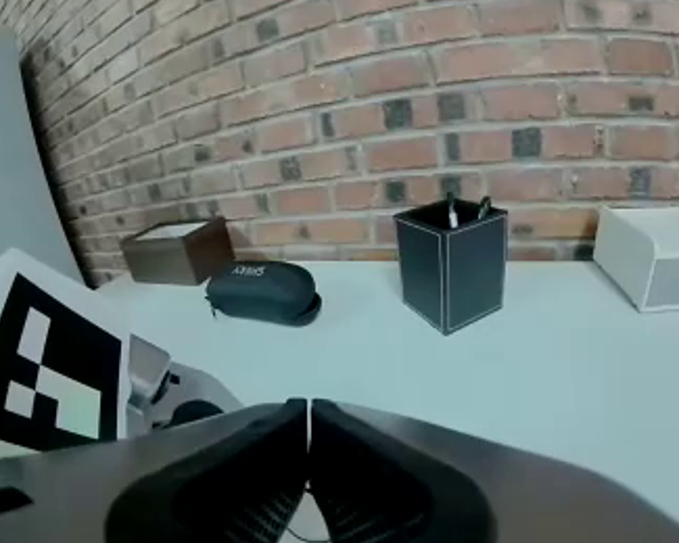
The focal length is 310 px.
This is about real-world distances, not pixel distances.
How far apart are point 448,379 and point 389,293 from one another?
170 mm

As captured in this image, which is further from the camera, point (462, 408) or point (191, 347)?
point (191, 347)

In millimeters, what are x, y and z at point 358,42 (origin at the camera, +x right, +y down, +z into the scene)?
(33, -331, 392)

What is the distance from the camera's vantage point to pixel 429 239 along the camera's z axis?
30.0 centimetres

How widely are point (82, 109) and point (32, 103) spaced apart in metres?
0.331

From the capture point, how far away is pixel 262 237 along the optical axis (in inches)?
23.67

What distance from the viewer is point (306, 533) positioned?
0.564 feet

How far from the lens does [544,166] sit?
0.398 m

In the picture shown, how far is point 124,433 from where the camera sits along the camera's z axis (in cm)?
9.3

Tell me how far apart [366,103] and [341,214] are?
0.606ft

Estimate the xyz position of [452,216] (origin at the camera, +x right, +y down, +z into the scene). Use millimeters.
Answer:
(133, -63, 358)

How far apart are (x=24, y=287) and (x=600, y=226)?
0.564 metres

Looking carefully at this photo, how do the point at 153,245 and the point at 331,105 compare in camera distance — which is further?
the point at 153,245

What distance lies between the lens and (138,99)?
53.7 cm

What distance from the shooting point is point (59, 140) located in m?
0.671

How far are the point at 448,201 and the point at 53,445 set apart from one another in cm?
39.2

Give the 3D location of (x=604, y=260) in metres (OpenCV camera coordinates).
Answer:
(0.363, -0.010, 0.367)

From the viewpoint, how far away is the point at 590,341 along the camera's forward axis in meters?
0.276

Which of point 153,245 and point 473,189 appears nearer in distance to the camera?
point 473,189

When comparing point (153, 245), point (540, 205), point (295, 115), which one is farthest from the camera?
point (153, 245)

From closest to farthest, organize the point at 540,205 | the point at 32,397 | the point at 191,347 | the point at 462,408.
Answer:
the point at 32,397, the point at 462,408, the point at 191,347, the point at 540,205

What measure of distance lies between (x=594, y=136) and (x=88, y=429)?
1.871ft

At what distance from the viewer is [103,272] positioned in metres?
0.863
